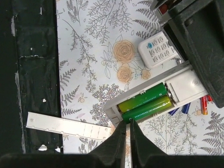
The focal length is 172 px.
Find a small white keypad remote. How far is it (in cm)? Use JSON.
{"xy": [158, 50], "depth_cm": 29.1}
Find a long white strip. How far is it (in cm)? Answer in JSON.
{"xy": [69, 126], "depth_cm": 31.5}
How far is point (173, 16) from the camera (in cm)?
9.5
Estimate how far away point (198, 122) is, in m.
0.351
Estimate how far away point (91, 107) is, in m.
0.316
